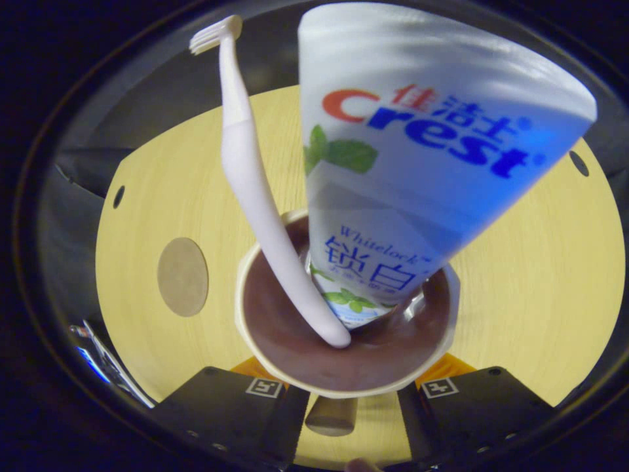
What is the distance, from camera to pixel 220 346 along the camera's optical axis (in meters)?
0.162

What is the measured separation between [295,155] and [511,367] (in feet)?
1.034

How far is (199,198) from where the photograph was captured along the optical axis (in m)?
0.209

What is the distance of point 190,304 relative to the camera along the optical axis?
0.180 m

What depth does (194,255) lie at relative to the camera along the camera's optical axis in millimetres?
191

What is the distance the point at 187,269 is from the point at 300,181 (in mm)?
147

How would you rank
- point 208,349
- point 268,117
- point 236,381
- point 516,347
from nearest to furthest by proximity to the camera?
point 236,381 < point 516,347 < point 208,349 < point 268,117

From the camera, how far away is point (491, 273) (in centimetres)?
12.8

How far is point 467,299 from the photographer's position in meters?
0.129

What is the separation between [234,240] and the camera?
18.3cm

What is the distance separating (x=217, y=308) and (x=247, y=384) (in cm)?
12.8

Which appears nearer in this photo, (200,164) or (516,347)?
(516,347)

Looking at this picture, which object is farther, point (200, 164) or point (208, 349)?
point (200, 164)

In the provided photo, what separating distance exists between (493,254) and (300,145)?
0.693ft

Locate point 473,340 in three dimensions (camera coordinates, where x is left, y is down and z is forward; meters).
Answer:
(-0.123, 0.092, 0.117)

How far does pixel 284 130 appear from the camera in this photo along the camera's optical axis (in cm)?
21.3

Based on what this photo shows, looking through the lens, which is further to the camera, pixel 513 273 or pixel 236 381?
pixel 513 273

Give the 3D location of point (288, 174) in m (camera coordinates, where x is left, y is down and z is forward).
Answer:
(0.025, -0.065, 0.192)

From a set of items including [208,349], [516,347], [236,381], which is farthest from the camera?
[208,349]

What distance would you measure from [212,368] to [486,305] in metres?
0.190

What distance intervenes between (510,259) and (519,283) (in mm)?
27

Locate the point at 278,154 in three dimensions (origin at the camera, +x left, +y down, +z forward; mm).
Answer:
(39, -93, 203)

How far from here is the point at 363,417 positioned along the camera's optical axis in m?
0.119
